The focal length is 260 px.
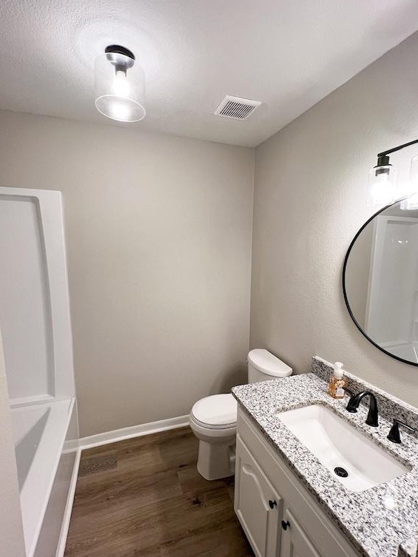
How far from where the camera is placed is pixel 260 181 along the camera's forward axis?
226 centimetres

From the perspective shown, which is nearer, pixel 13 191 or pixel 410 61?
pixel 410 61

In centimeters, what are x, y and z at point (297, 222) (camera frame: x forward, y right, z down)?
(182, 61, -38)

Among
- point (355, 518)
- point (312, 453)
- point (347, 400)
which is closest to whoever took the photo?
point (355, 518)

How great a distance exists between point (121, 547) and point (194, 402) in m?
1.11

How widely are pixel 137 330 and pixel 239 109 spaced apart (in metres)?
1.75

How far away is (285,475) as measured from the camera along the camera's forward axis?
1005mm

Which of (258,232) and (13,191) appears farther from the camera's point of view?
(258,232)

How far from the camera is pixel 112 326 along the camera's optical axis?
6.85 feet

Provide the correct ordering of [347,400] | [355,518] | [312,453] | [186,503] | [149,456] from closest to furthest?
[355,518]
[312,453]
[347,400]
[186,503]
[149,456]

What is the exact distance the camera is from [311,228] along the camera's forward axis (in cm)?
169

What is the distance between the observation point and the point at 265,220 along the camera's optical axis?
219 cm

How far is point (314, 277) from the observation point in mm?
1674

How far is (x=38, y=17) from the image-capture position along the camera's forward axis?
1.11 meters

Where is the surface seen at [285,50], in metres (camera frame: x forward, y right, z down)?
(1.25, 0.35, -1.04)

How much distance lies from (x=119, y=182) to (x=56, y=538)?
2158 mm

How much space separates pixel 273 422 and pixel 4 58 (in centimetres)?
215

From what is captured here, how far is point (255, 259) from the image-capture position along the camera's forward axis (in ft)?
7.72

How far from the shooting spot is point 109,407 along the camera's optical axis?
7.03 ft

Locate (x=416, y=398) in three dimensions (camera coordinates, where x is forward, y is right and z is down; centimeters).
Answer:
(111, 90, 52)

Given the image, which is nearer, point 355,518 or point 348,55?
point 355,518

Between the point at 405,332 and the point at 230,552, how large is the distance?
147 centimetres

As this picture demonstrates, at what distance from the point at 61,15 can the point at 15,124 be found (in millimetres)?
956
